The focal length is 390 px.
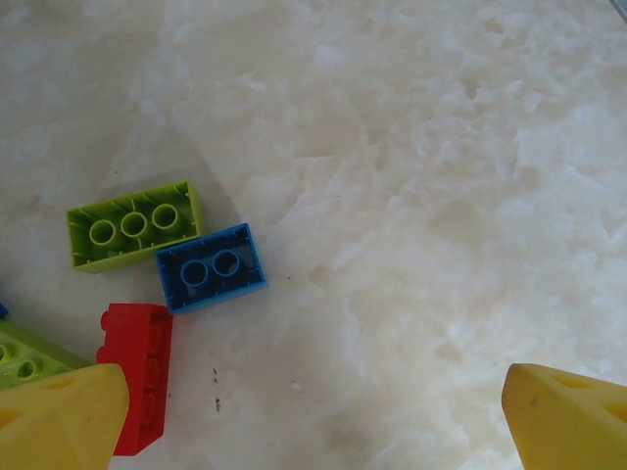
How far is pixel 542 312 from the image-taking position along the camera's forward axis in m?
0.205

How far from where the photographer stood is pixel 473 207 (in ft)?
0.718

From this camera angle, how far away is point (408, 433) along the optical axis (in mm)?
192

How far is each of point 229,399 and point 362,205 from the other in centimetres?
12.5

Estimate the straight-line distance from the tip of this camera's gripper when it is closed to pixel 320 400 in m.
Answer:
0.112

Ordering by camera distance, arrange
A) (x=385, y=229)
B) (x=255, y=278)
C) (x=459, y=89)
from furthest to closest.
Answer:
1. (x=459, y=89)
2. (x=385, y=229)
3. (x=255, y=278)

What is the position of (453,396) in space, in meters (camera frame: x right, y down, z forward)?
(0.071, 0.080, 0.196)

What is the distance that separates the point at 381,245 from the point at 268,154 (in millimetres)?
84

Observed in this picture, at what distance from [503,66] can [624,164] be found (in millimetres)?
93

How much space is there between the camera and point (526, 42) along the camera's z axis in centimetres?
24.4

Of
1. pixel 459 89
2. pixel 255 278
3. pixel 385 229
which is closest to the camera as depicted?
pixel 255 278

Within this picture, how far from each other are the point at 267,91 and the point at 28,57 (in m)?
0.153

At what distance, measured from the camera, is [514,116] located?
232mm

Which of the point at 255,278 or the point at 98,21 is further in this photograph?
the point at 98,21

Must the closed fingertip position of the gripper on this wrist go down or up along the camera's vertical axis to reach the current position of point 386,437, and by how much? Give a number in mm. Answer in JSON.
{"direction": "down", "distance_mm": 64}

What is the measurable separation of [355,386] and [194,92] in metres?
0.194

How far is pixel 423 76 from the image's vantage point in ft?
0.781

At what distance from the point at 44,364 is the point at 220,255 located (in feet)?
0.317

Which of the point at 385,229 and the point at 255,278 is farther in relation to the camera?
the point at 385,229

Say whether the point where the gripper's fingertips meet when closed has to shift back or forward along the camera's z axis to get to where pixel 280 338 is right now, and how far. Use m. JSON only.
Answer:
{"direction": "forward", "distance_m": 0.109}

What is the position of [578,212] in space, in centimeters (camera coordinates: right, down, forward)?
(15.2, -1.5, 21.8)

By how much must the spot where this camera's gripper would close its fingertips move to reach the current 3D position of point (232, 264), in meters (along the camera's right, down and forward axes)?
(-0.042, -0.022, 0.102)

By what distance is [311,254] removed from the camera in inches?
8.36

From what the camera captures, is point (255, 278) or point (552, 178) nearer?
point (255, 278)

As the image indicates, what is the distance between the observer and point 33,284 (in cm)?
20.7

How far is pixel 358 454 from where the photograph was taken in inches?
7.45

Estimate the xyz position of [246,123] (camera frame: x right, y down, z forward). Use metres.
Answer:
(-0.040, -0.069, 0.230)
